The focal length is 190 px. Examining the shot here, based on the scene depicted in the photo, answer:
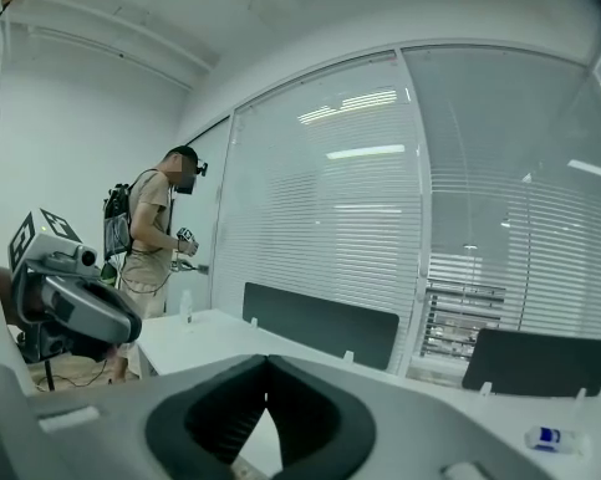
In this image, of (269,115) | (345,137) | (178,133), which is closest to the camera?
(345,137)

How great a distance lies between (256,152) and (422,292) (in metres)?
1.17

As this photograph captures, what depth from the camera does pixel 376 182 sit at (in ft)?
2.60

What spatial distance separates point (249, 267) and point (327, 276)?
0.47 metres

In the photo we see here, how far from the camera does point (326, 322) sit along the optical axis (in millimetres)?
764

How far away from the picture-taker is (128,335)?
0.325 ft

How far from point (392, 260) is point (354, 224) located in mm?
219

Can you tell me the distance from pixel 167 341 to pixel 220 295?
0.55 m

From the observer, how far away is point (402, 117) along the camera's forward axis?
2.498 feet

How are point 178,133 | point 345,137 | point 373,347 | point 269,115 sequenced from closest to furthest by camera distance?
point 373,347
point 345,137
point 269,115
point 178,133

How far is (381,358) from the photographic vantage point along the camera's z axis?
635 mm

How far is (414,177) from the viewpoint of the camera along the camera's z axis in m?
0.72

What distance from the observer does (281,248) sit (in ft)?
3.15

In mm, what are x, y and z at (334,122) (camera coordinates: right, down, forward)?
(190, -615, 924)

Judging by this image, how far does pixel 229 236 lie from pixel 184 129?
168.0 cm

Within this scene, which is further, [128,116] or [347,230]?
[128,116]

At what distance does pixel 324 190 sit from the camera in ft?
2.96

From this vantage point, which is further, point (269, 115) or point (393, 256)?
point (269, 115)

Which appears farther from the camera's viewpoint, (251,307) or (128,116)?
(128,116)

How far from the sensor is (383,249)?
2.422ft

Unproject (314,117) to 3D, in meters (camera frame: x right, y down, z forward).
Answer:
(0.095, -0.692, 0.987)

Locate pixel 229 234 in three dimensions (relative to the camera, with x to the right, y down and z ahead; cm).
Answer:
(-45.9, -4.3, 116.1)

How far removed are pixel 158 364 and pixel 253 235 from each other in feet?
2.61
